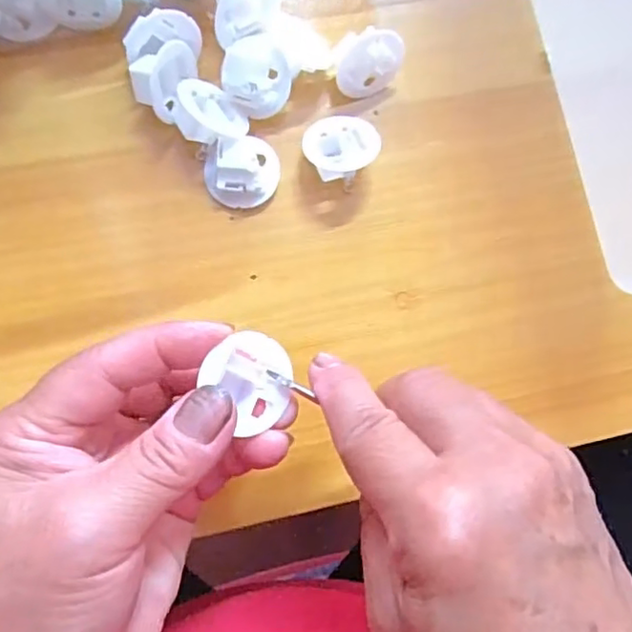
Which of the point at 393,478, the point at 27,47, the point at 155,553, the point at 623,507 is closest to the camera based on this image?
the point at 393,478

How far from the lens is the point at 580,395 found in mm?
297

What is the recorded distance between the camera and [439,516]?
0.154m

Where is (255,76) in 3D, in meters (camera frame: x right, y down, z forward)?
(-0.026, -0.103, 0.267)

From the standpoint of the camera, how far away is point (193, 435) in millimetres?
182

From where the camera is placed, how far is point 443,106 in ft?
0.963

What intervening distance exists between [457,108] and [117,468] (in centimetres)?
22.0

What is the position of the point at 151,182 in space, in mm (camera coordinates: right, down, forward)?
(-73, -59, 278)

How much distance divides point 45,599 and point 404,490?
9.7cm

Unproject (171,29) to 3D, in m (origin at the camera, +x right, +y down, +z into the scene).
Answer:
(-0.060, -0.120, 0.260)

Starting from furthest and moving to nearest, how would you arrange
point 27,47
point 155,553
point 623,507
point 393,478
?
point 623,507
point 27,47
point 155,553
point 393,478

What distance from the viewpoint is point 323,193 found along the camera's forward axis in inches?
11.21

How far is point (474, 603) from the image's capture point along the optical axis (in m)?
0.150

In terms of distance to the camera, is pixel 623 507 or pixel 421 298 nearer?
pixel 421 298

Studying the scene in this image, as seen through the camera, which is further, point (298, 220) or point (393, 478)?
point (298, 220)

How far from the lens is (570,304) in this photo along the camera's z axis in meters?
0.297

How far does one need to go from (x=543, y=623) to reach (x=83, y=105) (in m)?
0.261

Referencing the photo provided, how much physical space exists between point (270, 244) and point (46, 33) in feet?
0.440

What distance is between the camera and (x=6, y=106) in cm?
27.0

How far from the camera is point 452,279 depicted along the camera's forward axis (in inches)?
11.31

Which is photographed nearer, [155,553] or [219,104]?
[155,553]

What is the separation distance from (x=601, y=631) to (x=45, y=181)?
0.263 metres

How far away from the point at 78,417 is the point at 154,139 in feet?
0.461
